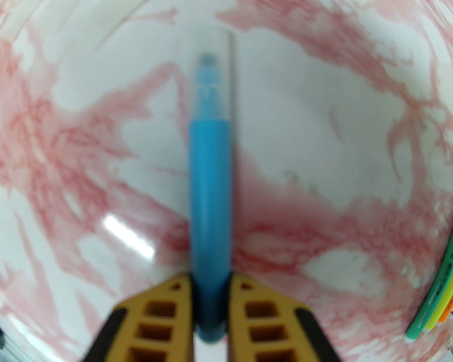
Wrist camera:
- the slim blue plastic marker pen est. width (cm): 1.4
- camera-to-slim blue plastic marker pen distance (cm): 8.1
